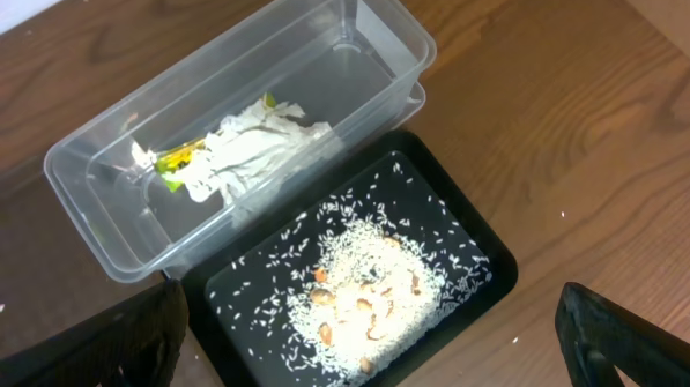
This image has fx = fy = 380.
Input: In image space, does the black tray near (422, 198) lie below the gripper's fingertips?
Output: No
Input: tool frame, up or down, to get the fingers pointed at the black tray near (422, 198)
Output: Down
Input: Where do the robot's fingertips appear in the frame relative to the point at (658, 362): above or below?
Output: Above
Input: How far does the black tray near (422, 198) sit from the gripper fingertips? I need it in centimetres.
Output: Around 31.0 centimetres
